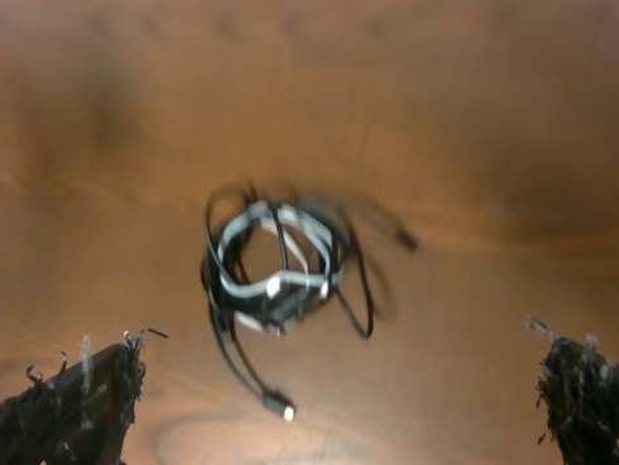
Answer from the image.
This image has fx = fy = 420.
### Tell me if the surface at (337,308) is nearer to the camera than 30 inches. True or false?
True

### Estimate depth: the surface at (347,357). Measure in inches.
14.5 inches

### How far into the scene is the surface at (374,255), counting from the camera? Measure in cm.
39.0 centimetres

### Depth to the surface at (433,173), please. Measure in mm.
398 millimetres

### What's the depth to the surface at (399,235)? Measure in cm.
38.9 centimetres

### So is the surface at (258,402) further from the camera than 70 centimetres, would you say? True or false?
False

